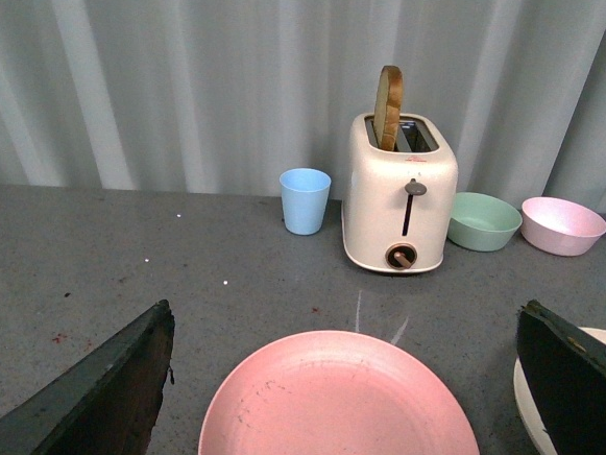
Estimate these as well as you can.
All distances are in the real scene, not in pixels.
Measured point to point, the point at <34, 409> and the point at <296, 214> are 560 millimeters apart.
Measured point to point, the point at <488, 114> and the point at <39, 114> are 741 millimeters apart.
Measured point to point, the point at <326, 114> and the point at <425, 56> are 176 millimeters apart.
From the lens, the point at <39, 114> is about 699 millimeters away.
